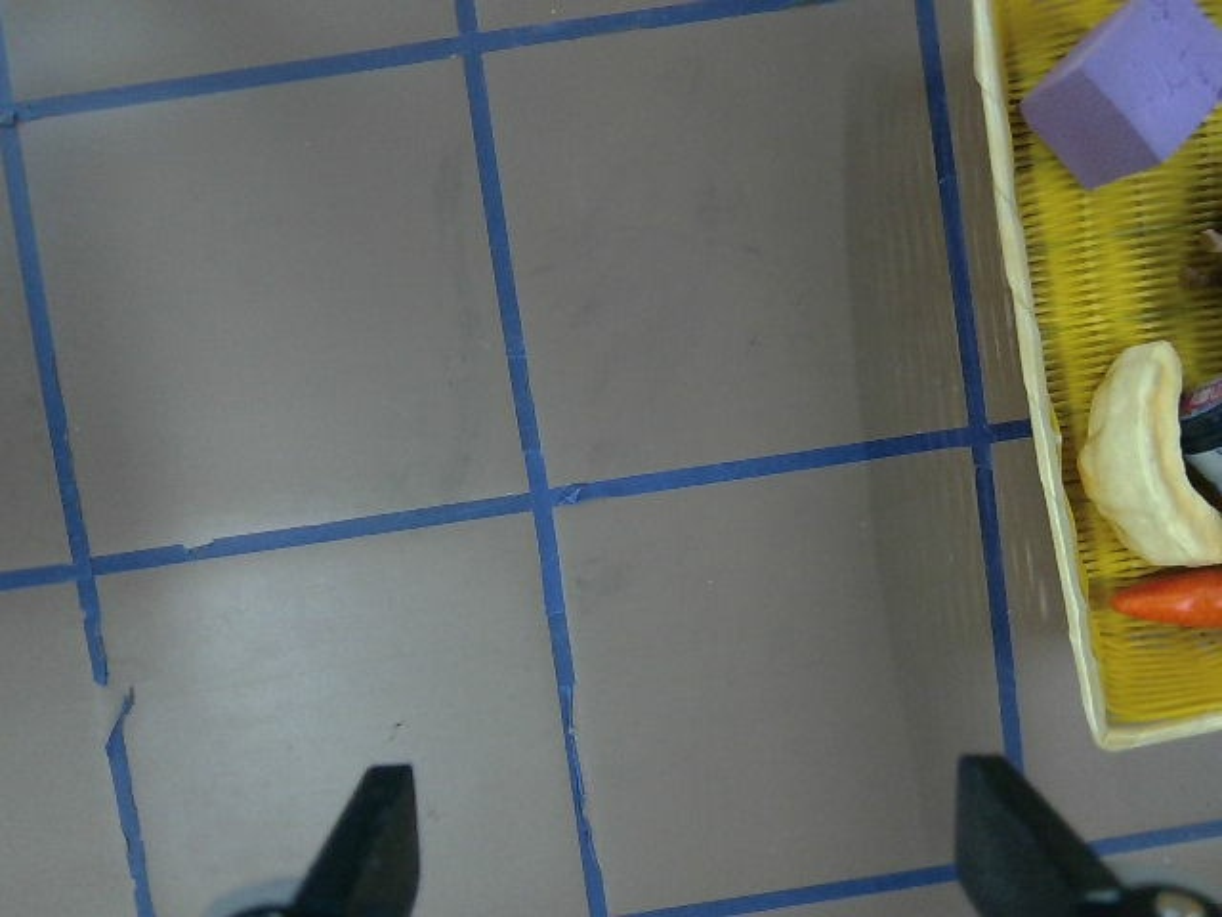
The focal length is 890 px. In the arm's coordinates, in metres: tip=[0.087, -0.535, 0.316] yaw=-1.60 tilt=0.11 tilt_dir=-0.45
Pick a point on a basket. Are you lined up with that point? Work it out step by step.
Basket: pixel (1096, 258)
Where the gripper would land: (616, 570)
Error right in the image ≈ 0.257 m
Error up in the image ≈ 0.159 m
Image right, in the arm's axes = (cos(yaw), sin(yaw)) = (cos(-1.60), sin(-1.60)) = (-0.029, -1.000)
Image up, in the arm's axes = (-sin(yaw), cos(yaw)) = (1.000, -0.029)
Move = error right × image right + error up × image up = 0.257 × (-0.029, -1.000) + 0.159 × (1.000, -0.029) = (0.152, -0.262) m
New position = tip + move = (0.087, -0.535) + (0.152, -0.262) = (0.239, -0.797) m
Distance to move = √(0.152² + (-0.262)²) = 0.303 m
Lined up (within 0.02 m)? 0.303 ≥ 0.02, so no
